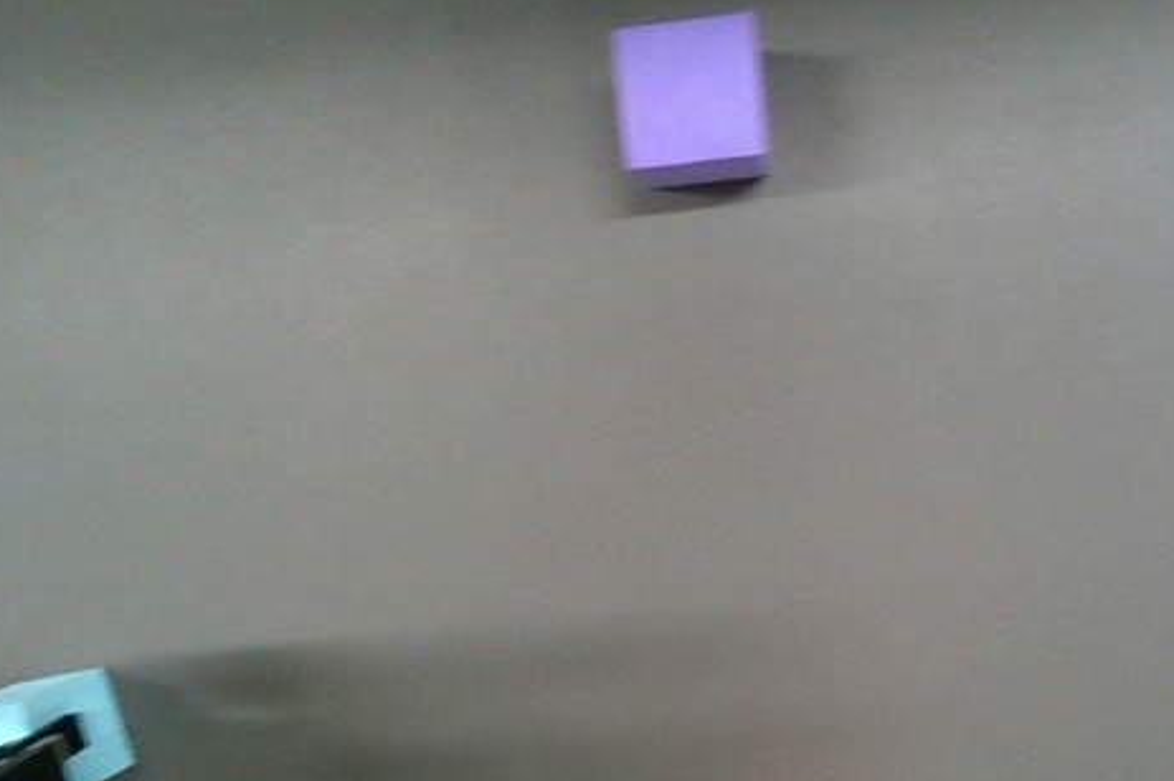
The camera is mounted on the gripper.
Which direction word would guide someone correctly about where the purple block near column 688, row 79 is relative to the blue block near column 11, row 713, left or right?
right
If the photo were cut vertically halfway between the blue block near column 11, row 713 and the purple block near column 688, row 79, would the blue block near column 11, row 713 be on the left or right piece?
left
